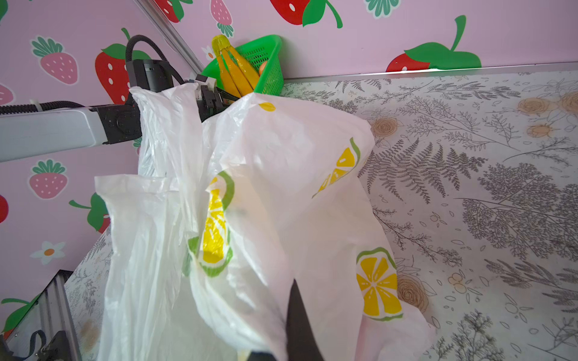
| real distance the spot at <501, 220> to the spot at <479, 24> | 0.277 metres |
| the spot at <223, 173> / the spot at <270, 165> distance | 0.028 metres |
| the spot at <520, 347> distance from lens | 0.176 metres |
| camera-to-spot at <479, 24> distance | 0.303 metres |
